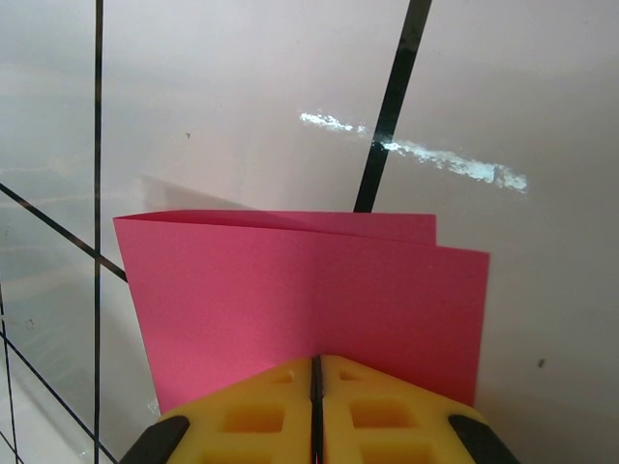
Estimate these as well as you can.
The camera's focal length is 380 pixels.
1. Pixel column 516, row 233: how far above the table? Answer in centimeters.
It's 0.0 cm up.
